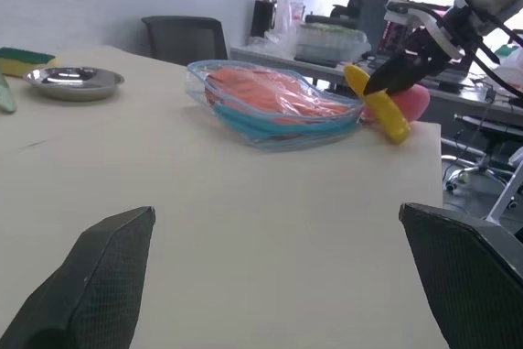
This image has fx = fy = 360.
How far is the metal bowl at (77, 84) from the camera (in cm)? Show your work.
Real size ~ 12.3 cm
Opposite edges: (31, 84), (119, 84)
Size in the image = 119 - 31 = 88 px
Distance = focal length * real size / size in the image = 360 * 12.3 / 88 = 50.3 cm
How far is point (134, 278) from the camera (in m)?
0.083
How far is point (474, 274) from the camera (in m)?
0.071
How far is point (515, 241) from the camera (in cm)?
6.8
